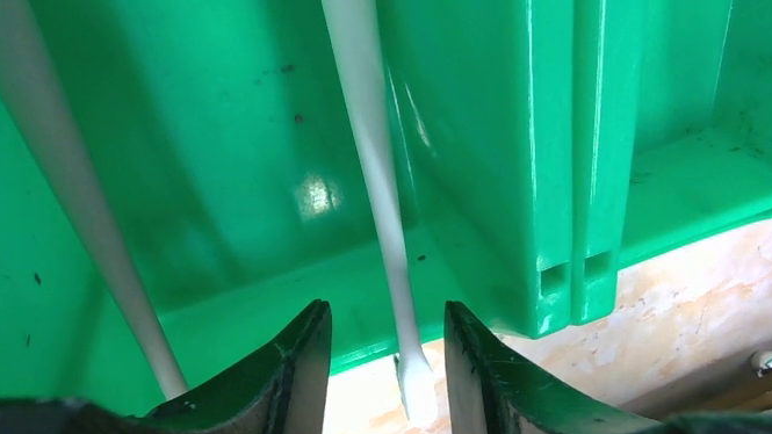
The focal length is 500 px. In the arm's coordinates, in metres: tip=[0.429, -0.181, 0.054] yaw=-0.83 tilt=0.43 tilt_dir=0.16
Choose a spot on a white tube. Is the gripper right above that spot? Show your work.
White tube: at (55, 143)
Where the gripper would land: (386, 315)
Error right in the image ~ -0.075 m
Error up in the image ~ 0.056 m
Image right, in the arm's axes = (cos(yaw), sin(yaw)) = (cos(-0.83), sin(-0.83)) = (0.675, -0.738)
Image up, in the arm's axes = (-sin(yaw), cos(yaw)) = (0.738, 0.675)
Move = error right * image right + error up * image up = -0.075 * (0.675, -0.738) + 0.056 * (0.738, 0.675) = (-0.009, 0.093) m
Goal = tip + move = (0.429, -0.181) + (-0.009, 0.093) = (0.420, -0.088) m
Length of the move = sqrt((-0.009)**2 + 0.093**2) = 0.093 m
Lined up (within 0.02 m)? 0.093 >= 0.02, so no
